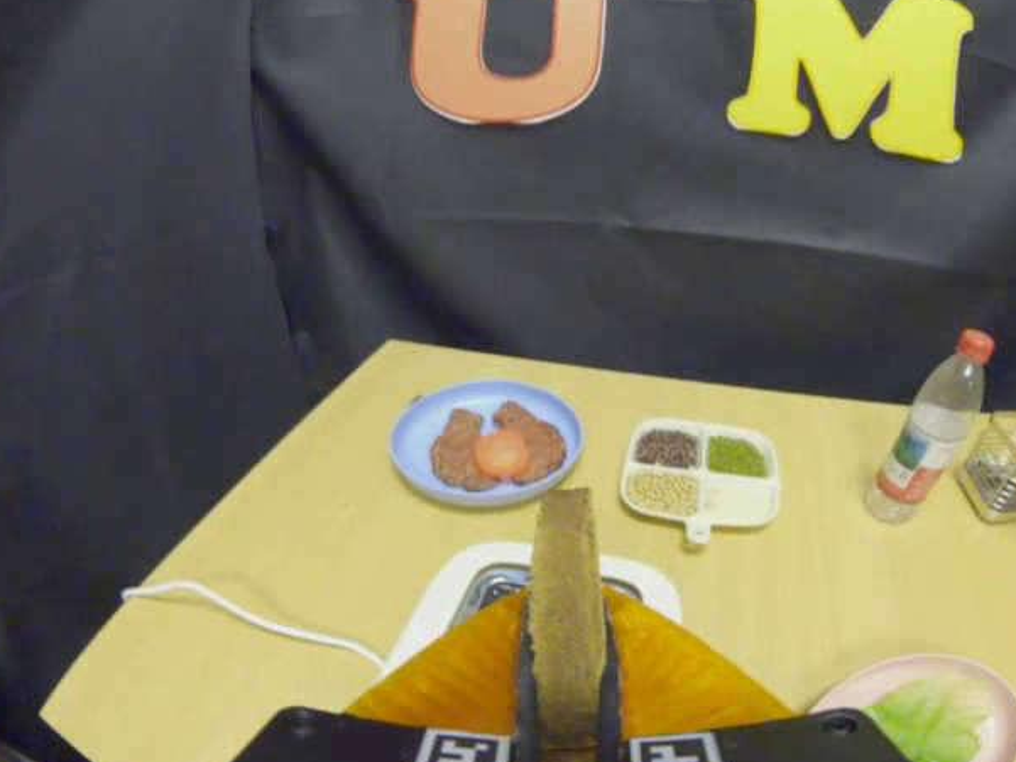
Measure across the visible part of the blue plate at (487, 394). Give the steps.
Actual span ≈ 20.7 cm
Edges: (389, 443), (582, 443)
Apparent span = 582 − 389 = 193 px
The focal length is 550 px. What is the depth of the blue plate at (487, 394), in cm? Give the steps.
Depth = focal length × actual span ÷ apparent span = 550 × 20.7 ÷ 193 = 59.0 cm
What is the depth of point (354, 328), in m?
0.867
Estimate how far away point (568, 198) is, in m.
0.741
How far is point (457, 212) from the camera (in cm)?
76.2
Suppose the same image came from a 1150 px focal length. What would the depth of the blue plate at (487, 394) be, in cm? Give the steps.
Depth = focal length × actual span ÷ apparent span = 1150 × 20.7 ÷ 193 = 123.3 cm
